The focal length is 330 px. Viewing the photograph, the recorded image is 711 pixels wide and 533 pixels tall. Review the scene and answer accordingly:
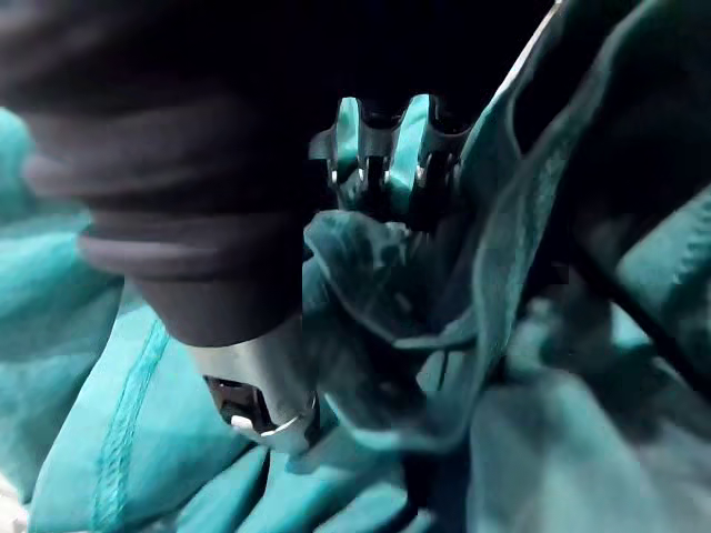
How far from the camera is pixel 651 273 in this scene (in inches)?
2.78

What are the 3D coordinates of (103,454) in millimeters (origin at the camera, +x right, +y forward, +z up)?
(-62, 85, -45)

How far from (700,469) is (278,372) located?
12.5cm

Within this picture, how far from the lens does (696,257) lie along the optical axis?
6.1cm

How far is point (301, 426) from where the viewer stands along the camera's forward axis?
0.078 metres

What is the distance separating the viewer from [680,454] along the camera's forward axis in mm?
64

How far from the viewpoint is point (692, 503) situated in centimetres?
8.1

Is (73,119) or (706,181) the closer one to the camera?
(73,119)

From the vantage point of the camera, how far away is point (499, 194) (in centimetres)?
9.7

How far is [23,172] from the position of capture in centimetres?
6.3

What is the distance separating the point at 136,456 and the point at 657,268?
13.0 centimetres

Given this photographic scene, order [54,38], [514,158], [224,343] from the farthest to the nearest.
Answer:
[514,158]
[224,343]
[54,38]

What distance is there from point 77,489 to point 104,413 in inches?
0.72

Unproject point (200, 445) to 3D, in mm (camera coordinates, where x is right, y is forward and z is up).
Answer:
(-40, 91, -45)

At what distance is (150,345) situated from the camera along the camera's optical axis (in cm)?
10.1

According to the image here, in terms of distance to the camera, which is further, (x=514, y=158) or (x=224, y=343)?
(x=514, y=158)

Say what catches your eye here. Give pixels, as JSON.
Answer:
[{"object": "teal cloth", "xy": [367, 278]}]

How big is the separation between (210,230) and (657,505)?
0.092 metres
